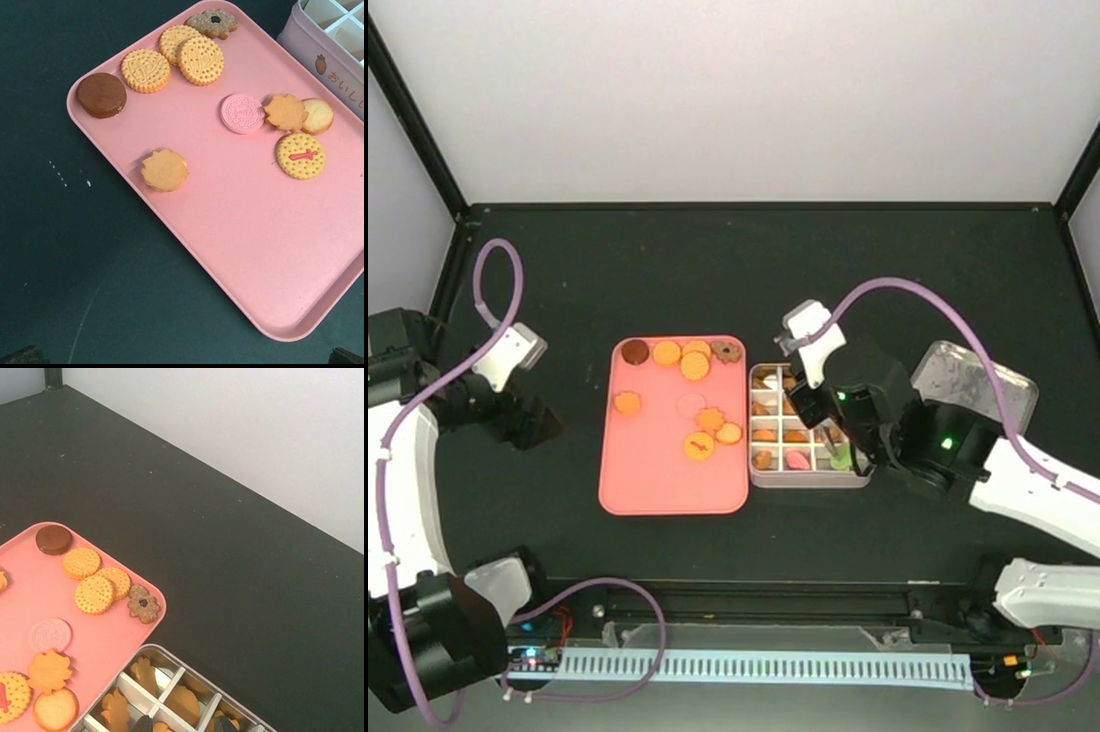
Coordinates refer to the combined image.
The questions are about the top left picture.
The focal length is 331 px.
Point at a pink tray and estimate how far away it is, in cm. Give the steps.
Position in the image: (286, 251)
Endpoints: (146, 36), (359, 276)
Size in the image = √((359 - 146)² + (276 - 36)²) = 321 px
Actual size ≈ 30.7 cm
Depth = focal length · actual size / size in the image = 331 · 30.7 / 321 = 31.7 cm
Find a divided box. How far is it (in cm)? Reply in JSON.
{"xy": [346, 83], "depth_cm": 32.3}
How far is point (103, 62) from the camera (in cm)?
33.8
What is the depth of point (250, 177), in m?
0.31
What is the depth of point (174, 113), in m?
0.33
